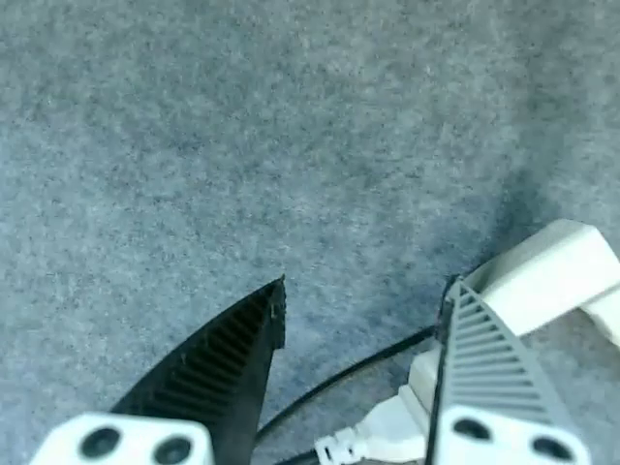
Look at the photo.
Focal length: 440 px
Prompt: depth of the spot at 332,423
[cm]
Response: 19.1 centimetres

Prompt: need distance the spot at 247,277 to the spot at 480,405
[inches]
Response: 5.3 inches

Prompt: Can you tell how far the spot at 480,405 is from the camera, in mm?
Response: 81 millimetres

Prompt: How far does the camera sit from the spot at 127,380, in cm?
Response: 21.3 centimetres

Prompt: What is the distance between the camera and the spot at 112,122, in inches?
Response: 8.6 inches

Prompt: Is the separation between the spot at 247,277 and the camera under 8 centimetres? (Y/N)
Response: N

